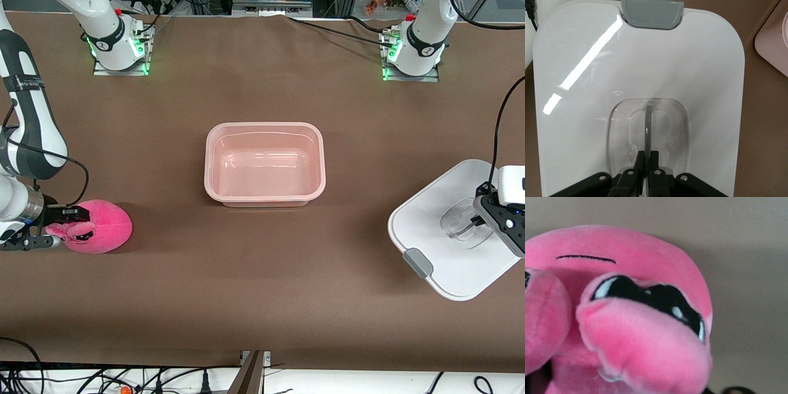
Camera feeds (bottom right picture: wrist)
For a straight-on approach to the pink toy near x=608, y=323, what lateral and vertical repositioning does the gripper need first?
Right 0.00 meters / up 0.04 meters.
